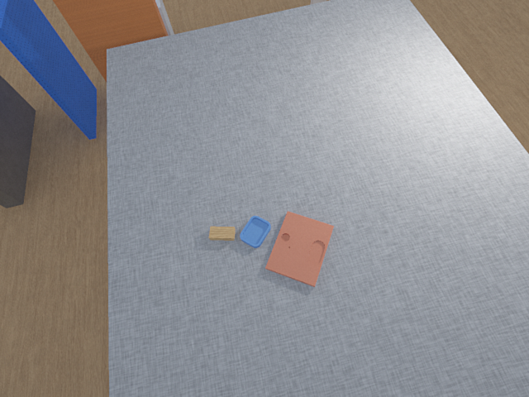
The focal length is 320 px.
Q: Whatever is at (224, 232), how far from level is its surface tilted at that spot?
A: About 0°
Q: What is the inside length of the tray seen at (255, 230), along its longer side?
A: About 6.7 centimetres
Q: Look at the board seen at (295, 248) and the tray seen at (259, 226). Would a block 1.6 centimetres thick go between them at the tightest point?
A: Yes
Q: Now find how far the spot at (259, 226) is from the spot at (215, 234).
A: About 12.0 centimetres
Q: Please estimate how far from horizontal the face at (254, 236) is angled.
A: About 1°
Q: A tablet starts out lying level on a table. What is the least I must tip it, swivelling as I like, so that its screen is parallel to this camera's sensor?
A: About 27°
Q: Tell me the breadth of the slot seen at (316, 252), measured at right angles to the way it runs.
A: About 3.3 centimetres
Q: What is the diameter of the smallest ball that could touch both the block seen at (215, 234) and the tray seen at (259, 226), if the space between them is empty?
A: About 1.6 centimetres
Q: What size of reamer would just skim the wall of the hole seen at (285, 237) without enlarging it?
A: About 2.2 centimetres
